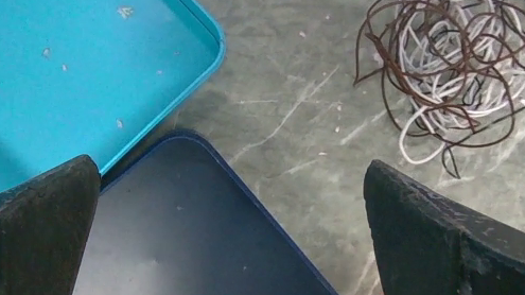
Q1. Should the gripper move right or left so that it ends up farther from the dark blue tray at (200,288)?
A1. right

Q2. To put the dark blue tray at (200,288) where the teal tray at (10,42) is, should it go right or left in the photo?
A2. left

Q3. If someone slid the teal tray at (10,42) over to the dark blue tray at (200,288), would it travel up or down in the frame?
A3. down

